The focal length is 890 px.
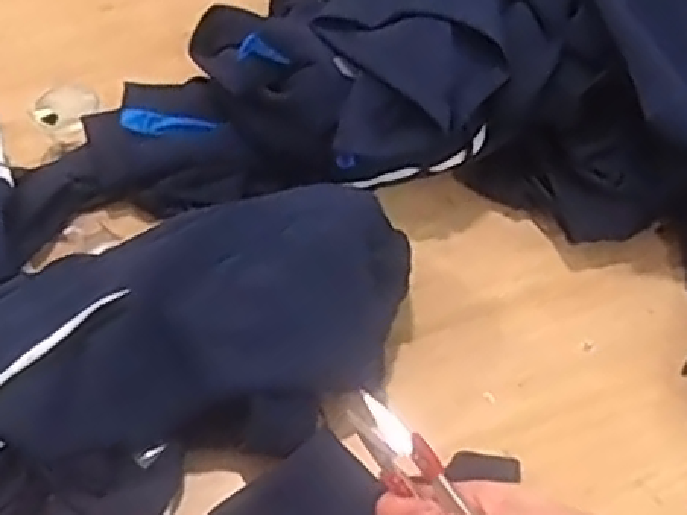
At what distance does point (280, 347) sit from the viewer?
22.41 inches

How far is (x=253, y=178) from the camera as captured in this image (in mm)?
697

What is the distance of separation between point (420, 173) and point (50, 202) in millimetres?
287

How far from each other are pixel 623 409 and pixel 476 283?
13.9 cm

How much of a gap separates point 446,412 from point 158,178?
0.289m

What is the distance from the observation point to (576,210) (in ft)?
2.243

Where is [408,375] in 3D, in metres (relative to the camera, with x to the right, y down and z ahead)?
(0.045, 0.084, 0.627)

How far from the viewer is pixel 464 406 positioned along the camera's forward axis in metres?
0.616

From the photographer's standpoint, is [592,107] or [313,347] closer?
[313,347]

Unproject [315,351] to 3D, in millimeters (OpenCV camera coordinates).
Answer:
(-19, 61, 573)

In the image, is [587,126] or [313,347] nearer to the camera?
[313,347]

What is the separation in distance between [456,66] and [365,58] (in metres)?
0.068

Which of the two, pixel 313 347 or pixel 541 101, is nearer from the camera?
pixel 313 347

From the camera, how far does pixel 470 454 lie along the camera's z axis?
1.855ft

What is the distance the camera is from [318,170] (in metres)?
0.686

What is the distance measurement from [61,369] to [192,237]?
121 mm

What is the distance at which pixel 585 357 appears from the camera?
0.636 meters

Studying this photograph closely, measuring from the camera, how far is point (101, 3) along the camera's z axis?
885mm

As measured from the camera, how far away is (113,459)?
556 millimetres

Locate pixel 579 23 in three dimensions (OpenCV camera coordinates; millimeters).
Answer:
(167, -167, 640)

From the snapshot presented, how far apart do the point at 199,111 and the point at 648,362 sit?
393 millimetres
